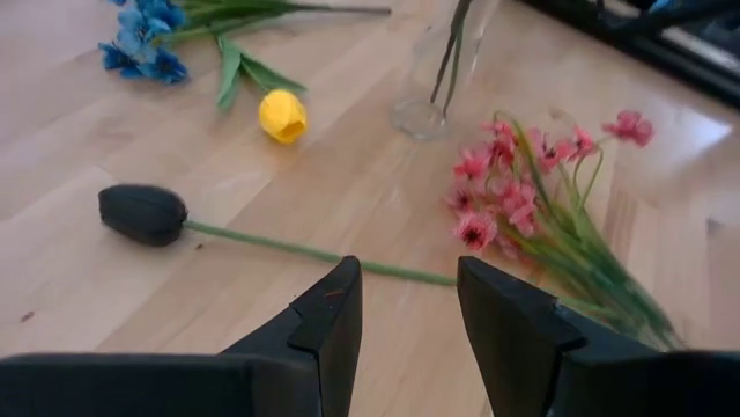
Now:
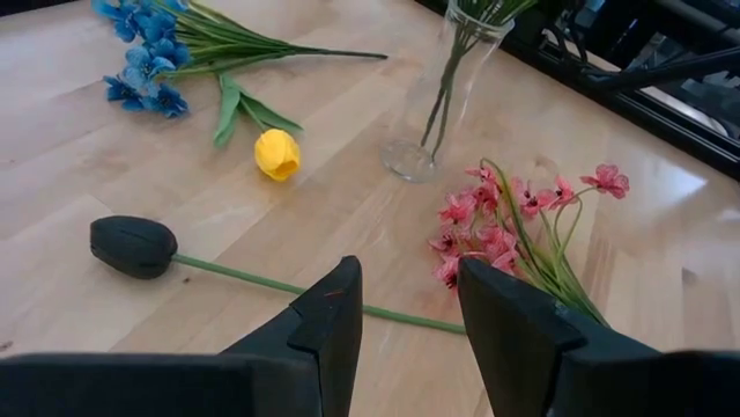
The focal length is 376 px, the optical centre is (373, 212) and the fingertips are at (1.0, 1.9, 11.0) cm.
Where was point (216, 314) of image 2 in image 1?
[231, 281]
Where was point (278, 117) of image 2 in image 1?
[281, 78]
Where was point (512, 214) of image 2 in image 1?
[529, 168]
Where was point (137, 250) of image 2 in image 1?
[147, 218]
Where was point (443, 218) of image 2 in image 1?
[457, 174]
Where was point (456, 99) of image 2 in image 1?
[465, 53]
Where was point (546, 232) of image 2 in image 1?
[565, 185]
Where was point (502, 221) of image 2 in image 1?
[519, 175]
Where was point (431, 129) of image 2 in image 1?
[441, 84]
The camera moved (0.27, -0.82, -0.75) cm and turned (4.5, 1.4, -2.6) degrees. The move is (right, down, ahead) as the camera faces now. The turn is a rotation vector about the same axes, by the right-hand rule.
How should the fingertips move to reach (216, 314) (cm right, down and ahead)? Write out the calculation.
Match in image 1: (231, 281)
Lens distortion: small
Without the rotation = (231, 281) rotated by (-4.5, -1.4, 2.6) degrees = (214, 306)
Parallax in y = 306 - 314 = -8 px, too small to triangulate
Depth by eye: about 22.4 cm
Right of the camera = (x - centre x) * depth / focal length = (216 - 373) * 22.4 / 376 = -9.4 cm
Down from the camera = (y - centre y) * depth / focal length = (314 - 212) * 22.4 / 376 = 6.1 cm
Offset = (right, down, depth) - fingertips = (-9.4, 6.1, 22.4) - (1.0, 1.9, 11.0) = (-10.4, 4.2, 11.4) cm
Between the fingers? no
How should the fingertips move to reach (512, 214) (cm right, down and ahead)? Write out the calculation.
Match in image 1: (529, 168)
Lens distortion: small, but the point shifts too little to triangulate reliably
Depth by eye: about 28.3 cm
Right of the camera = (x - centre x) * depth / focal length = (512 - 373) * 28.3 / 376 = 10.5 cm
Down from the camera = (y - centre y) * depth / focal length = (214 - 212) * 28.3 / 376 = 0.2 cm
Offset = (right, down, depth) - fingertips = (10.5, 0.2, 28.3) - (1.0, 1.9, 11.0) = (9.5, -1.7, 17.3) cm
Between the fingers? no
